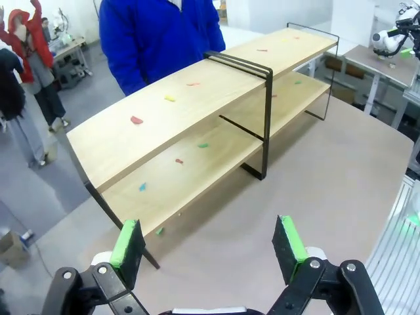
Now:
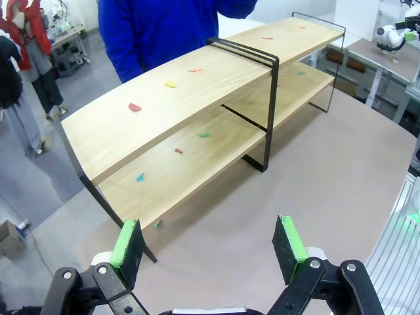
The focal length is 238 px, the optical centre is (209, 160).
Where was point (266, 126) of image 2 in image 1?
[262, 136]
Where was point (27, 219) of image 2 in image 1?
[31, 229]
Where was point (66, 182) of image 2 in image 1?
[70, 193]
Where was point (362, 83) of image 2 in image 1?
[361, 89]
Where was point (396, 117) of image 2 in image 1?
[394, 122]
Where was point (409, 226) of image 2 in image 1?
[408, 228]
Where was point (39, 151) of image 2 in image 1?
[42, 162]
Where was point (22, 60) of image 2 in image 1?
[25, 73]
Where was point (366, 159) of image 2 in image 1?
[363, 164]
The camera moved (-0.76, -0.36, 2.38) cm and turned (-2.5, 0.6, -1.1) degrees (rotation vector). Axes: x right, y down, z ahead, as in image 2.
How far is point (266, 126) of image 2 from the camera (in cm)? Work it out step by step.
Match in image 1: (262, 136)
Lens distortion: small
Without the rotation = (262, 136) rotated by (2.5, -0.6, 1.1) degrees = (260, 127)
Parallax in x = 260 - 266 = -6 px, too small to triangulate
Estimated depth ≈ 60.1 cm
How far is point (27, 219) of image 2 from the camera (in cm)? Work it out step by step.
Match in image 1: (31, 229)
Lens distortion: too large to triangulate
Estimated depth ≈ 153.0 cm
